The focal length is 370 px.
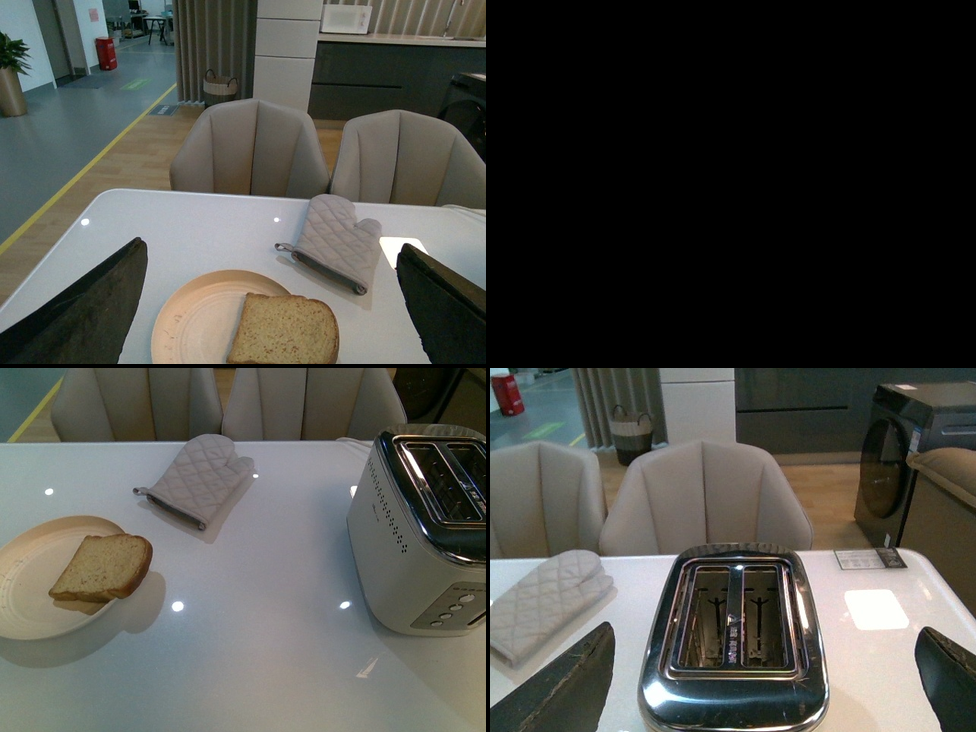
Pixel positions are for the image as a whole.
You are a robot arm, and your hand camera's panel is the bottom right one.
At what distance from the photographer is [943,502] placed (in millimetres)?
1454

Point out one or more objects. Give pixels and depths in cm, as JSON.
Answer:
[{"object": "toaster", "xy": [734, 644], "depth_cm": 31.1}]

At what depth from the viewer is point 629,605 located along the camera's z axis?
643 mm

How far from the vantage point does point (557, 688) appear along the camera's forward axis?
0.073m

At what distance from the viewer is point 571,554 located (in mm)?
732

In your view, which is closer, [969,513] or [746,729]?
[746,729]

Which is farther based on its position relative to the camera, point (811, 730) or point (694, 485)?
point (694, 485)

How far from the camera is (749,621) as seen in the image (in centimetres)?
45.0

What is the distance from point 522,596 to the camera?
2.027ft

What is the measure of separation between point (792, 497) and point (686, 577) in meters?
0.536

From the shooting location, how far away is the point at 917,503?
1.647 m

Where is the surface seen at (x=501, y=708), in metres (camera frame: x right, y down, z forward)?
(-0.043, 0.030, 0.067)

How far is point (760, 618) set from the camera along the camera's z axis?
0.449 m

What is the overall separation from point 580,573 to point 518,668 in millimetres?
204

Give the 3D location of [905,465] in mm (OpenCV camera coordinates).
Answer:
(819, -401, 1728)

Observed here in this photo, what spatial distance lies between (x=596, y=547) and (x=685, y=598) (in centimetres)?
56.3

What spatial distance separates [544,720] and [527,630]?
0.562 metres

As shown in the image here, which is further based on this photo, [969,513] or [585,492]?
[969,513]
